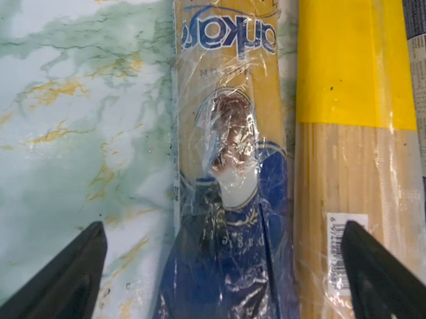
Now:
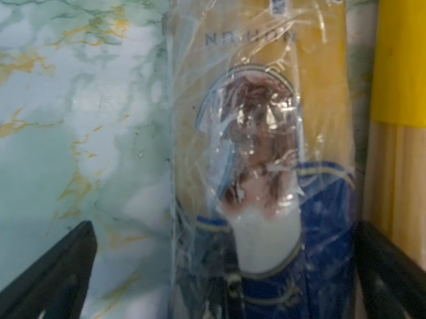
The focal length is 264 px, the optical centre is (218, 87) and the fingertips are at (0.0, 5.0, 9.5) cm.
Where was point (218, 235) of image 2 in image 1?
[210, 187]
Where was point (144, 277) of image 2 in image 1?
[151, 240]
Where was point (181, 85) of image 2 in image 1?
[184, 100]
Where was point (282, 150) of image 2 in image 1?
[245, 135]
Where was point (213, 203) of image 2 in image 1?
[206, 168]
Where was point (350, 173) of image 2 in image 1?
[283, 150]
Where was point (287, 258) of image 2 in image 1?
[250, 197]
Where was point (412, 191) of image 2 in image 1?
[318, 159]
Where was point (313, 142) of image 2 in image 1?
[262, 130]
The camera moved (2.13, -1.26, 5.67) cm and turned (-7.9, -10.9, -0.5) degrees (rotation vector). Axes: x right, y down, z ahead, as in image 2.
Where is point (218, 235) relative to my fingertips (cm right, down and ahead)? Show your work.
In image 1: (210, 187)
Lens distortion: small
Without the rotation = (210, 187) rotated by (7.9, 10.9, 0.5) degrees = (259, 148)
Shift in y = 148 - 235 = -87 px
Pixels from centre = 148 - 87 = 61 px
Depth = (focal length * move down - pixels from centre * move ahead) / shift = (264 * (-1.26) - 61 * 5.67) / (-87) = (-332.64 - 345.87) / (-87) = -678.51 / (-87) = 7.8 cm
Right of the camera ~ 0.0 cm
Down from the camera ~ 4.1 cm
From the fingertips = (right, down, depth) - fingertips = (0.0, 4.1, 7.8) - (0.0, 5.0, 9.5) = (0.0, -0.9, -1.7) cm
Is that point where the fingertips would close? maybe
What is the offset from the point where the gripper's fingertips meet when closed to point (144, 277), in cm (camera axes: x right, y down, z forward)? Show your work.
In image 1: (151, 240)
Lens distortion: small
Without the rotation = (151, 240) rotated by (7.9, 10.9, 0.5) degrees = (204, 191)
Shift in y = 191 - 277 = -86 px
Pixels from centre = 191 - 87 = 104 px
Depth = (focal length * move down - pixels from centre * move ahead) / shift = (264 * (-1.26) - 104 * 5.67) / (-86) = (-332.64 - 589.68) / (-86) = -922.32 / (-86) = 10.7 cm
Right of the camera ~ -3.0 cm
Down from the camera ~ 7.3 cm
From the fingertips = (right, down, depth) - fingertips = (-3.0, 7.3, 10.7) - (0.0, 5.0, 9.5) = (-3.0, 2.3, 1.2) cm
Is that point where the fingertips would close? no
